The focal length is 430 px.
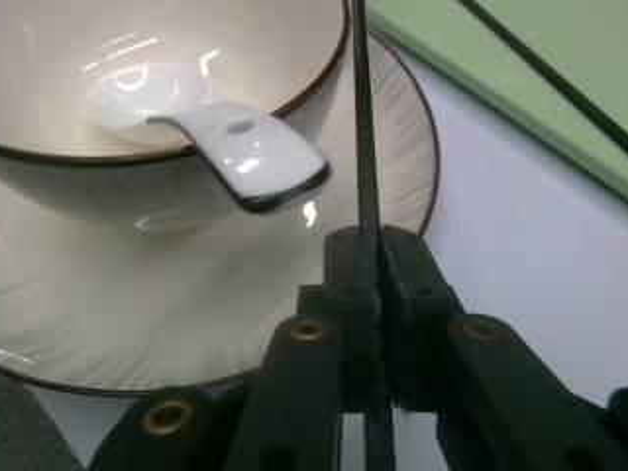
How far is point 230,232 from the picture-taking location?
0.160 meters

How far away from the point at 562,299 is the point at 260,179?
14.2 centimetres

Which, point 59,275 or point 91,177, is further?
point 59,275

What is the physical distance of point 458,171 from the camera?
18.8 cm

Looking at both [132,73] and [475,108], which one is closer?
[132,73]

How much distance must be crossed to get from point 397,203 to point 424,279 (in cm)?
7.7

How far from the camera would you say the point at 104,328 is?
0.137 metres

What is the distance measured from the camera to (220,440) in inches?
2.34

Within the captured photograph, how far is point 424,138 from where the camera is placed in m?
0.157

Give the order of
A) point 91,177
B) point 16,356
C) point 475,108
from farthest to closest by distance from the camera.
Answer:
point 475,108, point 16,356, point 91,177

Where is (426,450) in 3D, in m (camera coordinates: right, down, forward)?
(0.035, 0.067, 0.131)

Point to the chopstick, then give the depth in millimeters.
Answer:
(366, 126), 114 millimeters

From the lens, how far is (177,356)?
13.1 centimetres

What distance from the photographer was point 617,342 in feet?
0.503

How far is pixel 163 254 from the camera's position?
154 mm

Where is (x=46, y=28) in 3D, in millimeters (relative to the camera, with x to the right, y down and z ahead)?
(-86, -67, 139)

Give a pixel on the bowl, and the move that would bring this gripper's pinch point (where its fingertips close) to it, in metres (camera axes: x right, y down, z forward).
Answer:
(53, 99), offset (-0.099, -0.052, 0.029)

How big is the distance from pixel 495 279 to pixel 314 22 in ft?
0.372

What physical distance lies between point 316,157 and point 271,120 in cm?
1.5
